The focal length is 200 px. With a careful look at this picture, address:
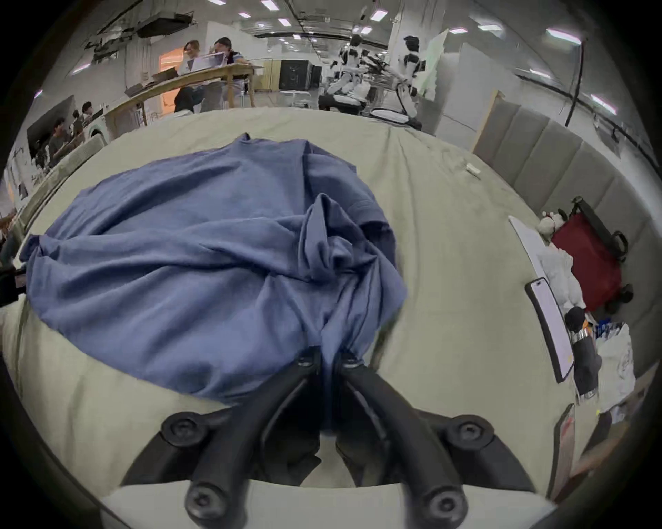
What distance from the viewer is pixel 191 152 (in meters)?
0.27

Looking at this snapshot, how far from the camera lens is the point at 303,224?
0.14 m

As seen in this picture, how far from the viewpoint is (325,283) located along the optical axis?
0.441 ft

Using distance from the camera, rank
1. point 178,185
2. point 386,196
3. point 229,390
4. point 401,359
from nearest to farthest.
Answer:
point 229,390 → point 401,359 → point 178,185 → point 386,196

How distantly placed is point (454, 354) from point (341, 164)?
20.4 cm

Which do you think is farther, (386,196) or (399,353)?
(386,196)

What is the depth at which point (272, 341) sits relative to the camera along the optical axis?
0.11 m

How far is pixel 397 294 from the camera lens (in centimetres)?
13.1

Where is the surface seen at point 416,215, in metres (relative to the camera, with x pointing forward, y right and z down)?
(0.222, 0.105, -0.061)

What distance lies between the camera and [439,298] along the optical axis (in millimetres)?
153

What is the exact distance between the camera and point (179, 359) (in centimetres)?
8.5

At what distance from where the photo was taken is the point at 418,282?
0.526 feet

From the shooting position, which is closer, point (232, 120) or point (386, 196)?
point (386, 196)

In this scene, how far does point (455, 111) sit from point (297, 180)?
2997 millimetres

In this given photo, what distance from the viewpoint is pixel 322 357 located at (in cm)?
9.7

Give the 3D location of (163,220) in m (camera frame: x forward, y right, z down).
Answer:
(0.148, -0.170, -0.044)

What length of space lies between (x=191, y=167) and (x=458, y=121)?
308.4 cm

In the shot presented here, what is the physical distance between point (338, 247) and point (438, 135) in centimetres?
301.2

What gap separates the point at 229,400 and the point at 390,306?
0.12 metres

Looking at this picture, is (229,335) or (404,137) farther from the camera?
(404,137)

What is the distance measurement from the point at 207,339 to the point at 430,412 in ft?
0.50

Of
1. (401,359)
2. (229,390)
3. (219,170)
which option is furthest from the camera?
(219,170)

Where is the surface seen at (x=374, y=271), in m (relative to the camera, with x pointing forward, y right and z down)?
(0.137, 0.031, 0.005)
